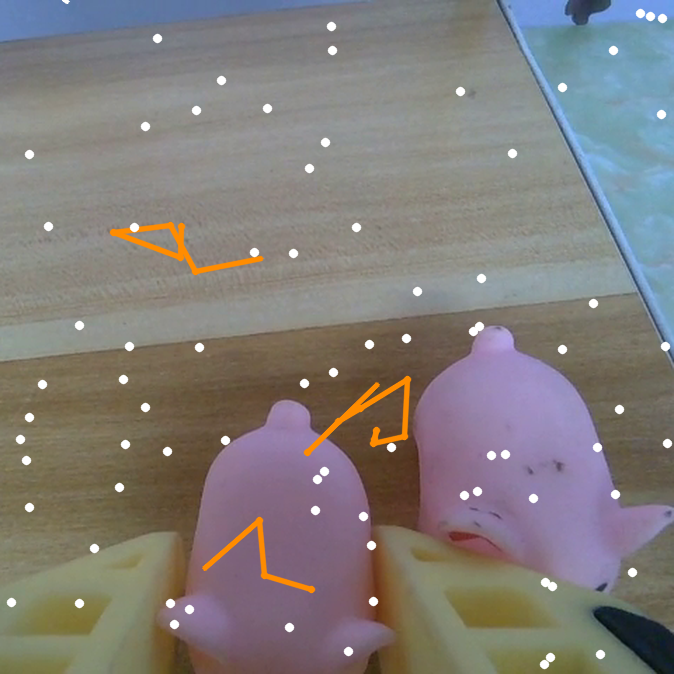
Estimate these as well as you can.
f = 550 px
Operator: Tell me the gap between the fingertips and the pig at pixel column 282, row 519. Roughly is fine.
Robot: 2 cm
